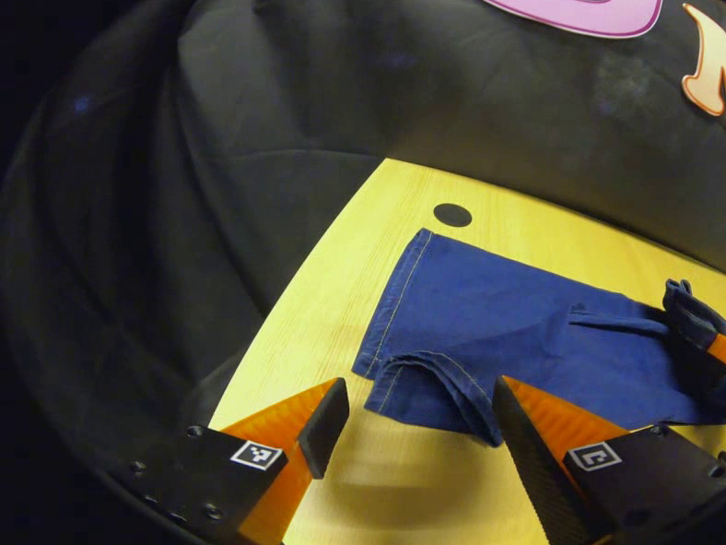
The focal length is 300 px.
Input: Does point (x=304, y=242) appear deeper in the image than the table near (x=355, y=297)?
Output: yes
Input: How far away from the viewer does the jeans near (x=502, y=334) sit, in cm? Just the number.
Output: 25
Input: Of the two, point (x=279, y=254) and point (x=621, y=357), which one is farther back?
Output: point (x=279, y=254)
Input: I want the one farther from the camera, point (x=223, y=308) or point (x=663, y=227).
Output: point (x=223, y=308)
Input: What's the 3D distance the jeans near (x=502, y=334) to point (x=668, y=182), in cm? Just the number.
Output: 43
